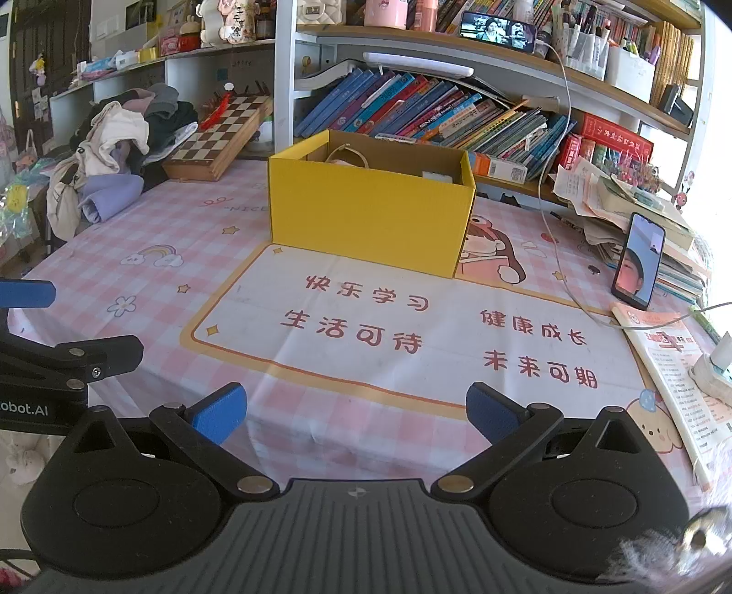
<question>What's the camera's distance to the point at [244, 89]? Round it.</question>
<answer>Estimated at 88 centimetres.</answer>
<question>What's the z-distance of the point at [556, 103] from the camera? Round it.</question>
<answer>Depth: 60 centimetres.</answer>
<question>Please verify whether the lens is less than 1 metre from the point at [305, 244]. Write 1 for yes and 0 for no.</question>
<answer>1</answer>
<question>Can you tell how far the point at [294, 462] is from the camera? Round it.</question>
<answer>Roughly 25 centimetres.</answer>
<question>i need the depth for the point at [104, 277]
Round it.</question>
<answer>It's about 36 centimetres away.</answer>
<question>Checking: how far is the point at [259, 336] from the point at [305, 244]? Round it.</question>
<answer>Around 16 centimetres, point to point.</answer>
